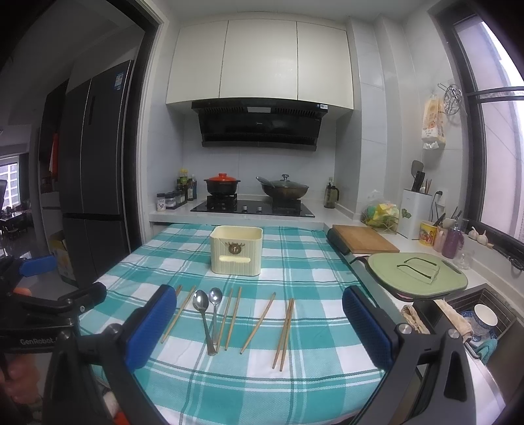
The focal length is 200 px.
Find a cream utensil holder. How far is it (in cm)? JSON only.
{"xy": [235, 245], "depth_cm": 59.9}
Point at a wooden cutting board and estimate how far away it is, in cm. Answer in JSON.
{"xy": [361, 239], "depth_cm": 75.3}
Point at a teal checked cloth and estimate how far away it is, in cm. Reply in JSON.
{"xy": [328, 378], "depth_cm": 26.8}
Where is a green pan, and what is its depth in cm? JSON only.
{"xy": [412, 276], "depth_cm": 45.8}
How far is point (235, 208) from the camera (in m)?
1.284
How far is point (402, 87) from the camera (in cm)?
73.6
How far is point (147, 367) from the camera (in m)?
0.260
